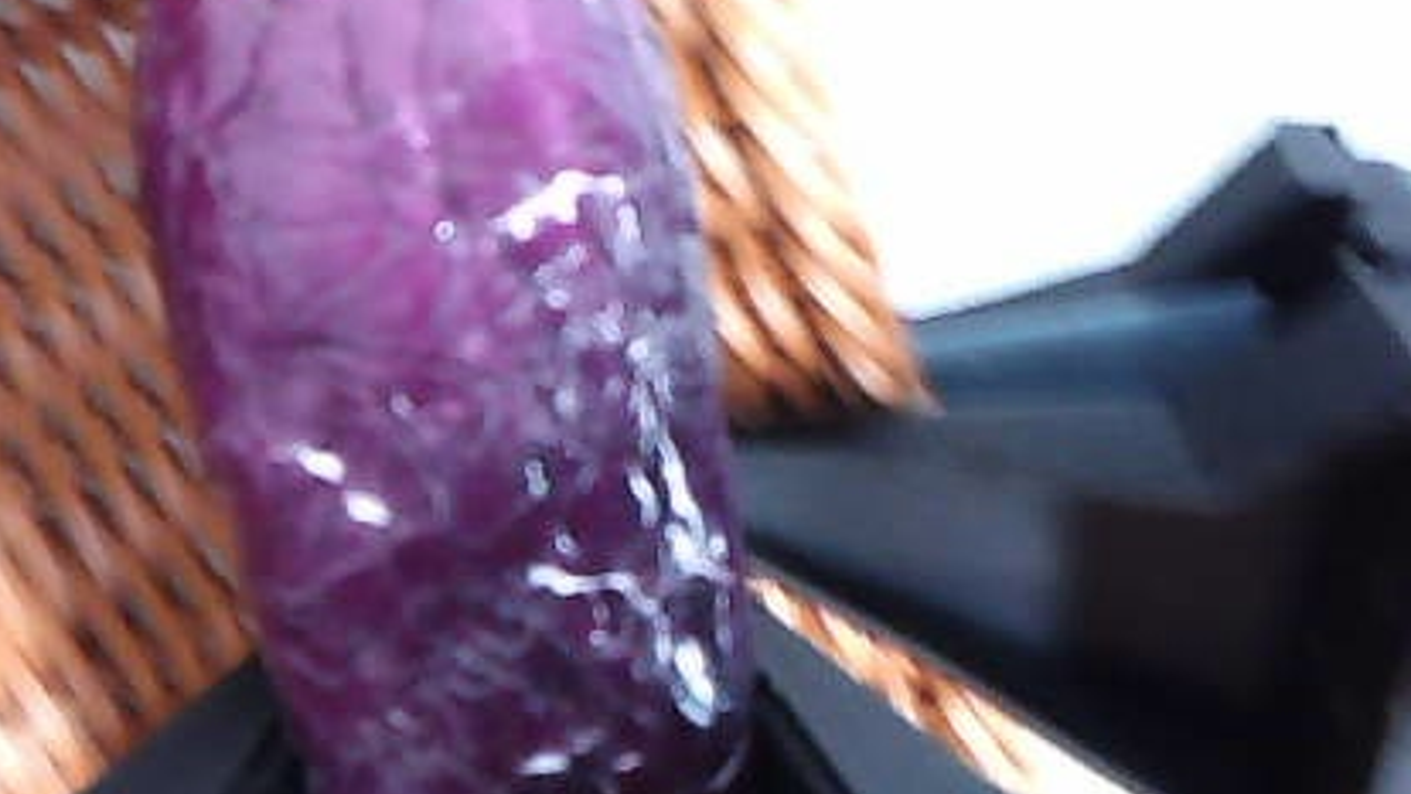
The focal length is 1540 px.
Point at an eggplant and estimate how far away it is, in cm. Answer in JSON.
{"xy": [448, 366], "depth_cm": 8.5}
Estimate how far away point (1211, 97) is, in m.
0.426
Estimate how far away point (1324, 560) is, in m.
0.153
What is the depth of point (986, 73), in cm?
36.9
